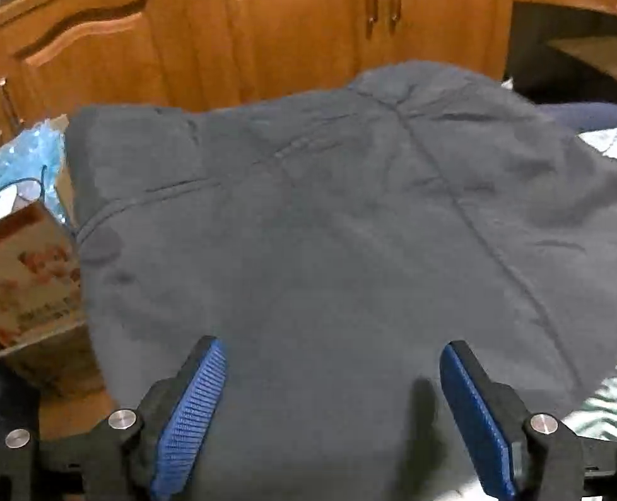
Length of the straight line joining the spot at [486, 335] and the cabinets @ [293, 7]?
About 679 mm
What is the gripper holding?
The gripper is open and isn't holding anything.
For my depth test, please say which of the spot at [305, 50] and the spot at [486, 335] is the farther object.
The spot at [305, 50]
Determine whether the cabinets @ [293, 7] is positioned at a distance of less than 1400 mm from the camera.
Yes
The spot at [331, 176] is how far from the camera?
About 197 mm
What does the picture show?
An open gripper with blue pads is over a large piece of dark grey fabric, with wooden cabinets behind it and a cardboard box to the left.
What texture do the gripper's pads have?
Fine ridges
